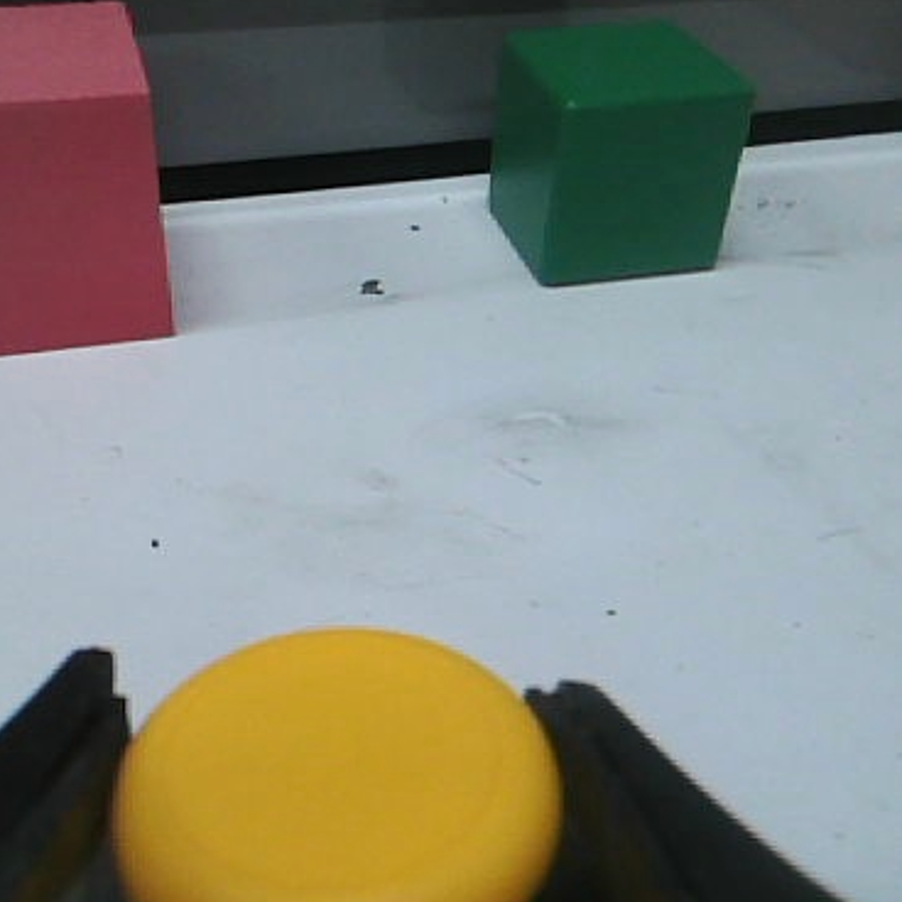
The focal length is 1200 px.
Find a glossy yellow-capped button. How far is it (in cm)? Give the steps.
Position in the image: (337, 817)
Edges: (113, 810), (560, 810)
Apparent size = 560 − 113 = 447 px
Actual size ≈ 3.7 cm
Distance from the camera = focal length × actual size ÷ apparent size = 1200 × 3.7 ÷ 447 = 9.9 cm
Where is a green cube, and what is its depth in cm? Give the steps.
Position in the image: (621, 133)
Edges: (622, 25), (622, 275)
Apparent size = 275 − 25 = 250 px
Actual size ≈ 6.5 cm
Distance from the camera = focal length × actual size ÷ apparent size = 1200 × 6.5 ÷ 250 = 31.2 cm
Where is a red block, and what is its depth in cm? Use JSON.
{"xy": [6, 126], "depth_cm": 25.2}
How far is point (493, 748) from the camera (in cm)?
10.1
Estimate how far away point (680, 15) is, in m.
0.348
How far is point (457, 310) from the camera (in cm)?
30.5
